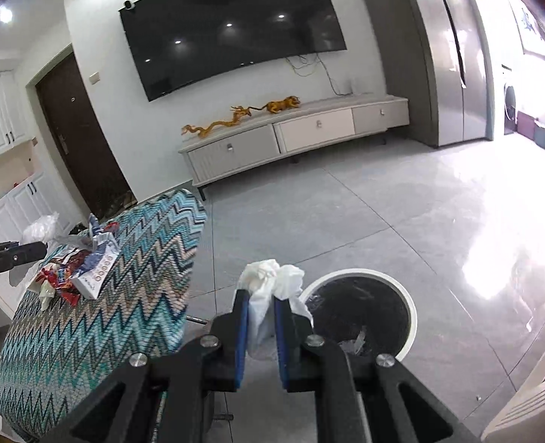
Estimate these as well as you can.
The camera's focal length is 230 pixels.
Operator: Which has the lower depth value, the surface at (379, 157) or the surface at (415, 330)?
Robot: The surface at (415, 330)
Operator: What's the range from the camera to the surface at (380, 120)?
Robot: 155.8 centimeters
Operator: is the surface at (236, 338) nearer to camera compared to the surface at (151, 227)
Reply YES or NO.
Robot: YES
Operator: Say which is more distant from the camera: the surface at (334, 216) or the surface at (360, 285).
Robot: The surface at (334, 216)
